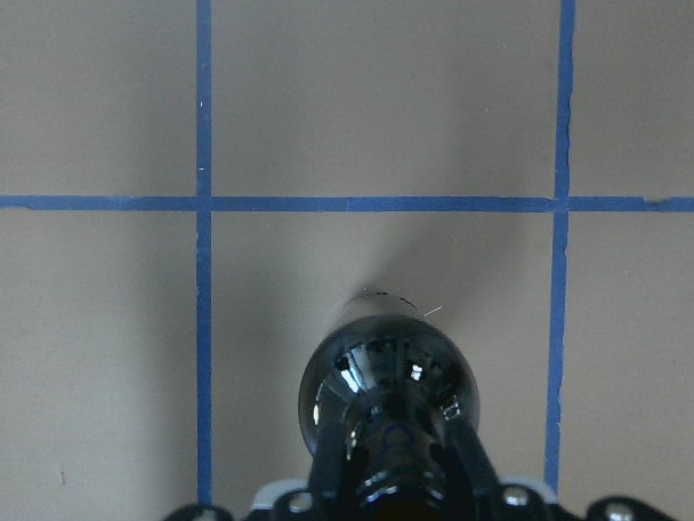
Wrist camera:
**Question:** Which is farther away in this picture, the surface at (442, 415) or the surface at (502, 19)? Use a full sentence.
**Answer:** Comparing the surface at (442, 415) with the surface at (502, 19), the object at greater depth is the surface at (502, 19).

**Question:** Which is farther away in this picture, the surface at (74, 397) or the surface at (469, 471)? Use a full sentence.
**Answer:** Comparing the surface at (74, 397) with the surface at (469, 471), the object at greater depth is the surface at (74, 397).

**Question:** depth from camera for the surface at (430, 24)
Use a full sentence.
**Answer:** Along the camera's viewing axis, the surface at (430, 24) is 347 mm out.

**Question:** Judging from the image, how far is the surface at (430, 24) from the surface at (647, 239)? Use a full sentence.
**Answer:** The surface at (647, 239) lies at a distance from the surface at (430, 24) of about 204 mm.

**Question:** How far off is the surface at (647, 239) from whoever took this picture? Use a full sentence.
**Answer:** The depth at the surface at (647, 239) is 348 mm.

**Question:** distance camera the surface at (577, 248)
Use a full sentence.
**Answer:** Measured from the camera, the surface at (577, 248) is 351 mm away.

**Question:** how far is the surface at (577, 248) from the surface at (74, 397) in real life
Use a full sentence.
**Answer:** The surface at (577, 248) lies at a distance from the surface at (74, 397) of about 364 mm.

